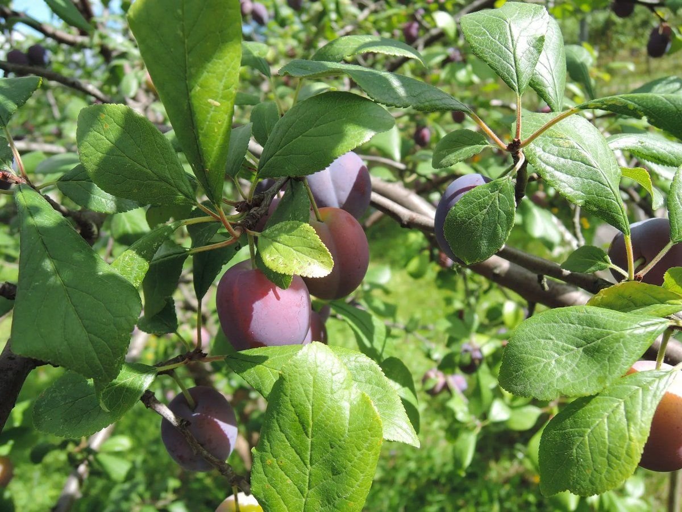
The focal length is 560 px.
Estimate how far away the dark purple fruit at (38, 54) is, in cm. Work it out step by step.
Opposite edges: (37, 44), (37, 66)
True span: about 2.8 cm
Span in pixels = 66 - 44 = 22 px
Depth = focal length * true span / span in pixels = 560 * 2.8 / 22 = 71.3 cm
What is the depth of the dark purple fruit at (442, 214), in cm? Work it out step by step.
Opposite edges: (476, 173), (450, 259)
True span: about 4.2 cm
Span in pixels = sqrt((476 - 450)^2 + (259 - 173)^2) = 90 px
Depth = focal length * true span / span in pixels = 560 * 4.2 / 90 = 26.1 cm
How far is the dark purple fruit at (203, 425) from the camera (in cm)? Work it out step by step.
Opposite edges: (199, 386), (199, 472)
True span: about 4.7 cm
Span in pixels = 472 - 386 = 86 px
Depth = focal length * true span / span in pixels = 560 * 4.7 / 86 = 30.6 cm
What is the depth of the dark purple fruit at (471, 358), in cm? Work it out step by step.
Opposite edges: (469, 343), (470, 374)
True span: about 3.3 cm
Span in pixels = sqrt((470 - 469)^2 + (374 - 343)^2) = 31 px
Depth = focal length * true span / span in pixels = 560 * 3.3 / 31 = 59.6 cm
